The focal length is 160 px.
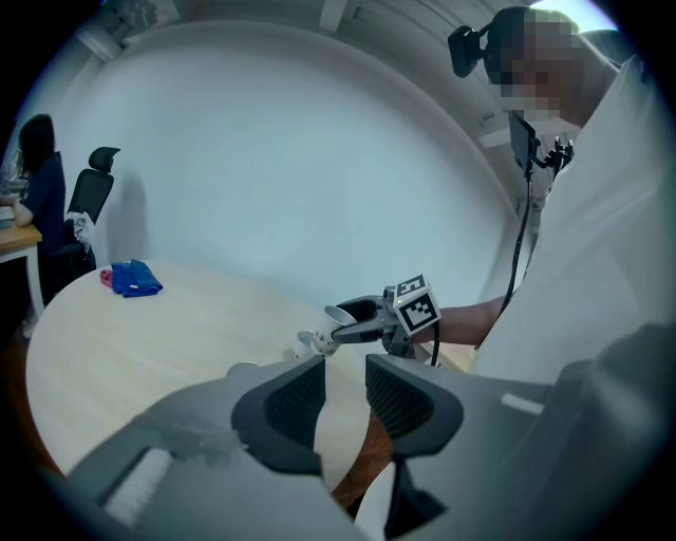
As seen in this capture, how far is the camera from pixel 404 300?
0.238m

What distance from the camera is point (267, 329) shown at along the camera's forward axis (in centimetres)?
49.2

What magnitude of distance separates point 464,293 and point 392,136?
157.0 centimetres

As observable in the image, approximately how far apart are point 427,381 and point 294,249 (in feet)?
3.141

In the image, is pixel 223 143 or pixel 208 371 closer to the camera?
pixel 208 371

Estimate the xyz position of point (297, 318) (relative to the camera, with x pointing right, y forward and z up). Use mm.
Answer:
(-182, 650, -202)

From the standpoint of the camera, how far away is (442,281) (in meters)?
1.271

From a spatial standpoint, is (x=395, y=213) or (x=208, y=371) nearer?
(x=208, y=371)

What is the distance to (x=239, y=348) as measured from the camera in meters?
0.358

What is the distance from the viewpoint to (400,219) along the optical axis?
1.043 metres

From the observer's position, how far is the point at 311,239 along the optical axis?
950mm

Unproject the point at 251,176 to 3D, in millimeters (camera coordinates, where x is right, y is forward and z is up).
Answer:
(-518, 787, 555)

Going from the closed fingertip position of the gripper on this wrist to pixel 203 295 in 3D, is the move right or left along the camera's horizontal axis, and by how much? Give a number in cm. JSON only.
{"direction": "left", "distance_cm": 50.9}

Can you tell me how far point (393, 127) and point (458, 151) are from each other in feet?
2.279

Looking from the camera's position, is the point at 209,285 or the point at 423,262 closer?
the point at 209,285

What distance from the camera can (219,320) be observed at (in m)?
0.411

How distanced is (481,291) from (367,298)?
1927 mm

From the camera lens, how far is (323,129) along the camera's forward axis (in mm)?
793

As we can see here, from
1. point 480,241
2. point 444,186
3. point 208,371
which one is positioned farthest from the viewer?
point 480,241

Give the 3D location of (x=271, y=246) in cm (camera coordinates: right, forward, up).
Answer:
(-41.1, 91.2, 14.8)

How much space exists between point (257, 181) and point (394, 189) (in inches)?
34.40

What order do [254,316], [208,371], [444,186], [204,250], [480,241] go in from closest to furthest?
[208,371], [254,316], [204,250], [444,186], [480,241]

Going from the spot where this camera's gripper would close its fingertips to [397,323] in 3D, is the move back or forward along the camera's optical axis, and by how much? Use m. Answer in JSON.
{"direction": "forward", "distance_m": 0.144}

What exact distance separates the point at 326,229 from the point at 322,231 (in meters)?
0.029

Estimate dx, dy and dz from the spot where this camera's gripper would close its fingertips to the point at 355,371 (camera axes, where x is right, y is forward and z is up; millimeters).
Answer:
(41, 354, -271)

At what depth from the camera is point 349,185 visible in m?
0.916

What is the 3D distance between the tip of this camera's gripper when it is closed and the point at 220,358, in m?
0.378
